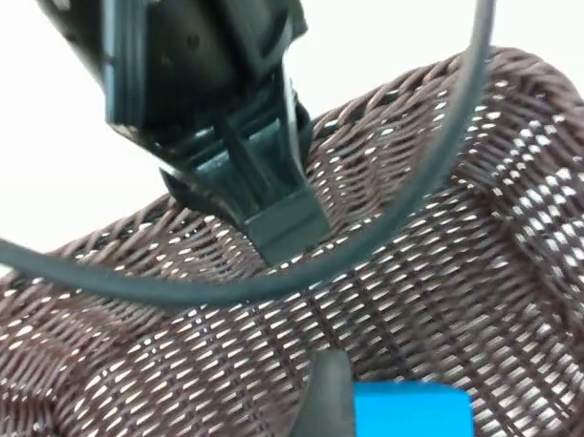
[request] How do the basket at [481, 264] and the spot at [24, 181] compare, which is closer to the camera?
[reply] The basket at [481, 264].
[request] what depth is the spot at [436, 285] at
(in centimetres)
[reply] 35.4 cm.
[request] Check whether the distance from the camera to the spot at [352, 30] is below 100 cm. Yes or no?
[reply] Yes.
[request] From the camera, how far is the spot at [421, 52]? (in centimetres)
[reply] 50.3 cm.
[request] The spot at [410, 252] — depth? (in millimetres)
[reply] 361 mm.
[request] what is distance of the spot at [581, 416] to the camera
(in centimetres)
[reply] 31.9 cm.
